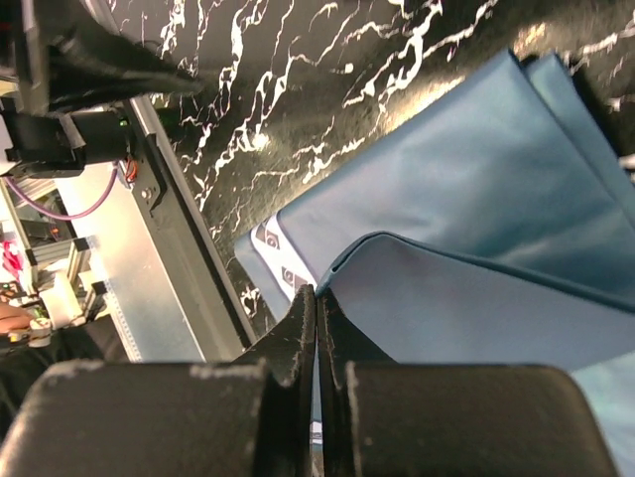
Operator: How far is the spot at (349, 97) from where the picture was taken? Tell me briefly.
Robot: About 25.1 centimetres.
Operator: How far into the scene is the spot at (333, 305), counting from the camera? Tell me briefly.
Robot: It's 12.0 centimetres away.
Operator: Estimate, in the real 3D scene, the distance from the spot at (570, 145) to the spot at (333, 305). Tell me briefly.
Robot: Roughly 12.9 centimetres in a straight line.
Operator: Roughly how far is the spot at (574, 405) from the spot at (606, 342) in the actual scene? Tell me briefly.
Robot: I get 18.7 centimetres.
Operator: How far from the camera would you say the spot at (570, 145) is? Tell me briefly.
Robot: 16.6 centimetres.
Operator: Is the distance from the camera to the spot at (606, 342) greater than the distance to the spot at (574, 405)? (Y/N)
Robot: Y.
Operator: What's farther from the viewpoint: the spot at (404, 265) or the spot at (311, 94)? Tell me briefly.
Robot: The spot at (311, 94) is further.
